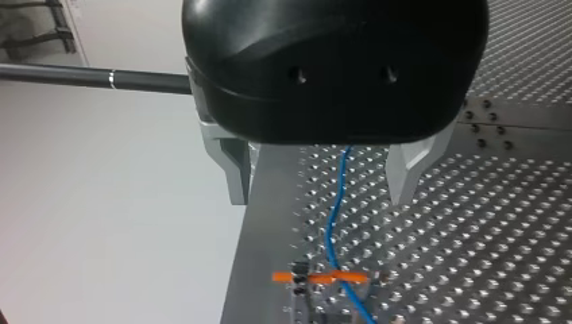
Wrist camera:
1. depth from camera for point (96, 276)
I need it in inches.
42.9
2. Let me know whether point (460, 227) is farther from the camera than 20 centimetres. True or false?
True.
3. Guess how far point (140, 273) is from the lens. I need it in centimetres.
109.4
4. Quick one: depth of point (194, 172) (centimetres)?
142.8
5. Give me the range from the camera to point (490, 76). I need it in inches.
24.0
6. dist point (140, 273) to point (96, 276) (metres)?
0.116
